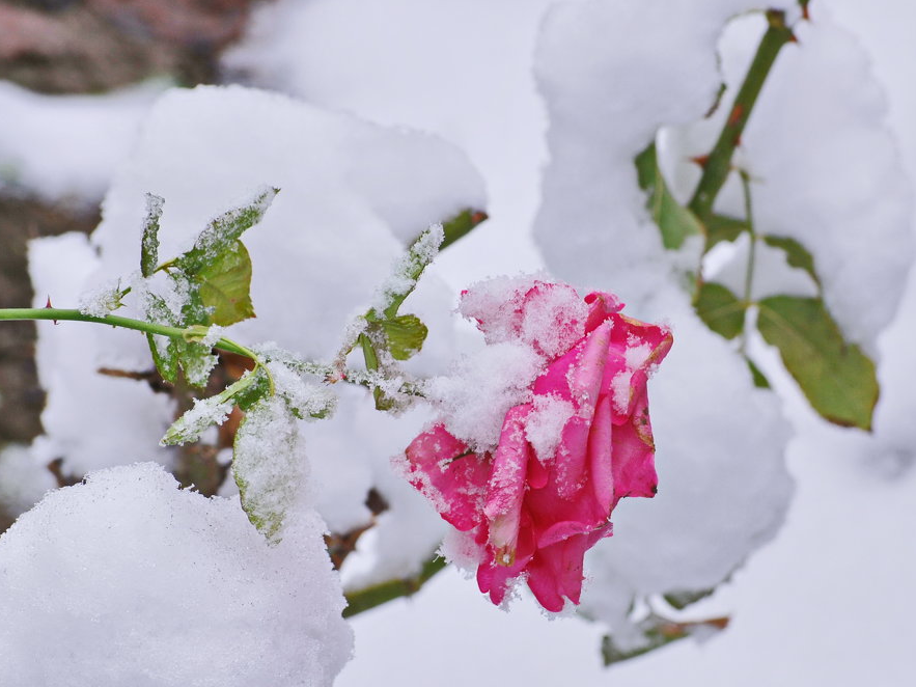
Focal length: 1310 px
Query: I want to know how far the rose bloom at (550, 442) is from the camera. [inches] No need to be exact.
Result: 10
